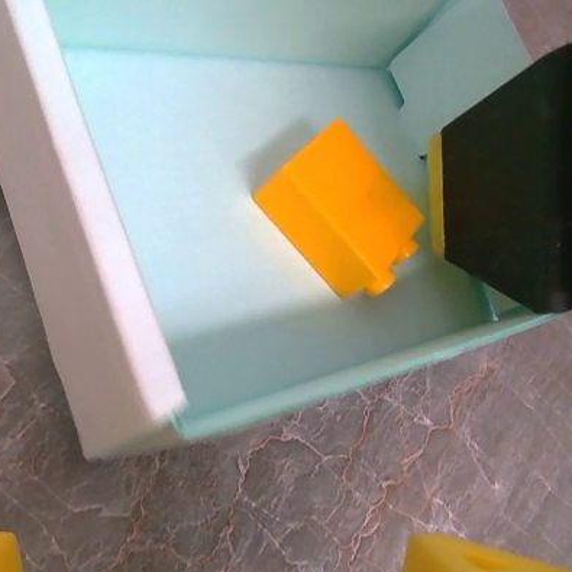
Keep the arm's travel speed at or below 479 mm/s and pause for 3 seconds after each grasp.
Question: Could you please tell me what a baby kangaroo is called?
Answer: A joey

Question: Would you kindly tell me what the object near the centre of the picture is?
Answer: An orange toy brick

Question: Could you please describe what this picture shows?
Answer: An orange toy brick lies in an open pale blue box on a grey-brown veined surface, with a black and yellow object at the right and yellow parts along the bottom edge.

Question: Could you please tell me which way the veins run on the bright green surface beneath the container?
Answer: The surface isn't bright green; it is greyish-brown with pale and reddish veins running in various directions.

Question: What is the distance between the camera and the block at 339,207? Answer in cm.
Answer: 14.8 cm.

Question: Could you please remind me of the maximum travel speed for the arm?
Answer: 479 mm/s

Question: How about the block at 339,207, does it exceed 6.2 cm across? Return a boolean.
Answer: False

